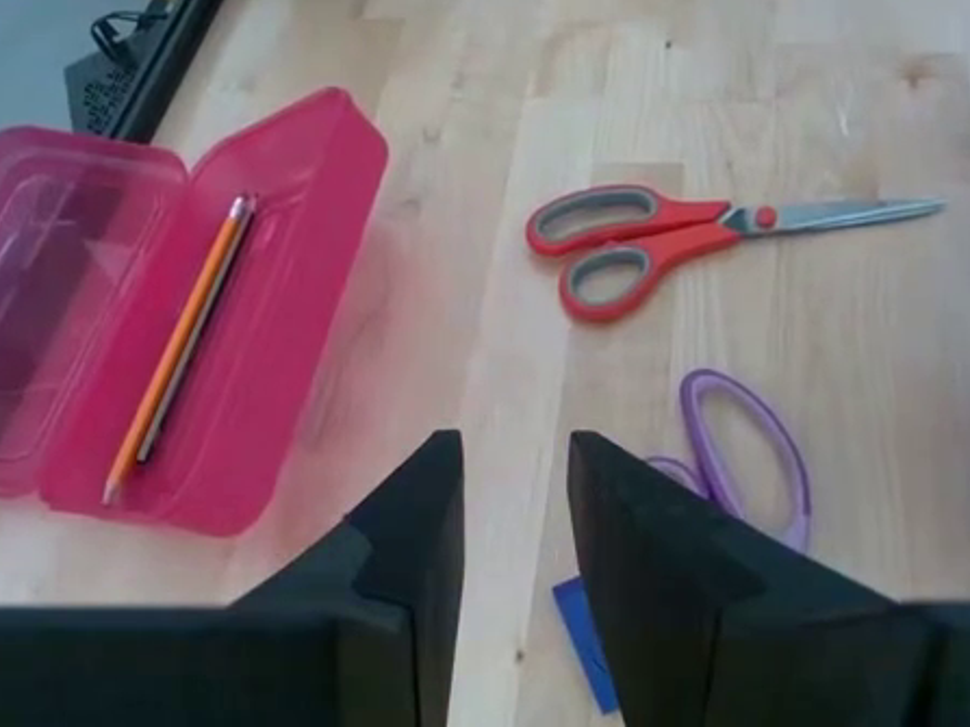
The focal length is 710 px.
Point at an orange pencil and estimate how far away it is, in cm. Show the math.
Pixel: (161, 387)
Edges: (108, 505), (248, 196)
Apparent span = √((248 − 108)² + (505 − 196)²) = 339 px
True span ≈ 18.4 cm
Depth = focal length × true span ÷ apparent span = 710 × 18.4 ÷ 339 = 38.5 cm
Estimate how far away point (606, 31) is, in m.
0.43
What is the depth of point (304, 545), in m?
0.32
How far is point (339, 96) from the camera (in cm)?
32.9
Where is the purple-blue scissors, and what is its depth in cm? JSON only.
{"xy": [717, 478], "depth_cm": 28.6}
